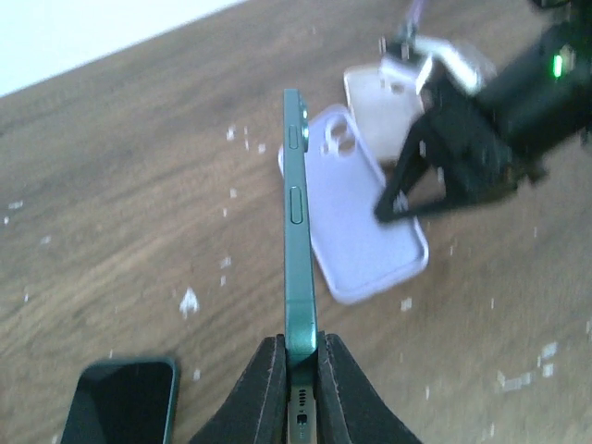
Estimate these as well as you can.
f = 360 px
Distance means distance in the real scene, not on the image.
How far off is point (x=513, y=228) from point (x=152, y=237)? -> around 31.1 centimetres
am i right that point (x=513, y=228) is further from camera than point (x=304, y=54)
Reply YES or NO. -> NO
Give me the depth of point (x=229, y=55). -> around 49.7 centimetres
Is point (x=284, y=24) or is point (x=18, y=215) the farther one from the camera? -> point (x=284, y=24)
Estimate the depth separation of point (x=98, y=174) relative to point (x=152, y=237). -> around 5.7 centimetres
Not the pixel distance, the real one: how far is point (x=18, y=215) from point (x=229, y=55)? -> around 32.2 centimetres
